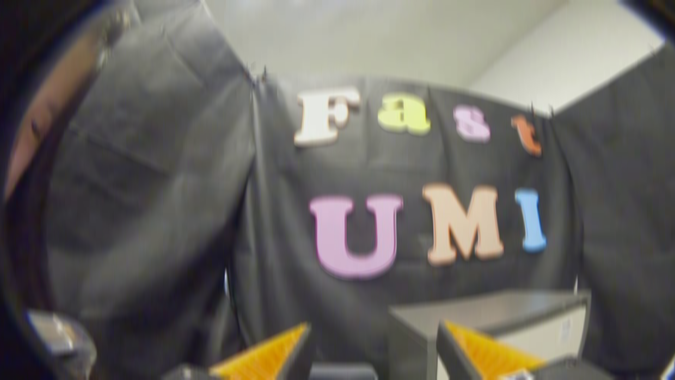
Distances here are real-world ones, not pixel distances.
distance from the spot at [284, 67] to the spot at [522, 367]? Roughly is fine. 268 cm
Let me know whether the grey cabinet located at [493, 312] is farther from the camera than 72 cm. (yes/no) No
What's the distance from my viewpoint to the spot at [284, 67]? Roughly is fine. 219 cm
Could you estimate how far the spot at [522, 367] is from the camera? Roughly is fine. 5 cm
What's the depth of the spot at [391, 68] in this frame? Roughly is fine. 231 cm
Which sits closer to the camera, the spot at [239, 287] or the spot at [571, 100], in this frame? The spot at [239, 287]
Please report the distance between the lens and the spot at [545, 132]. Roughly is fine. 111 cm
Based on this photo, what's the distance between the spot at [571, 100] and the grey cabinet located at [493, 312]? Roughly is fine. 178 cm
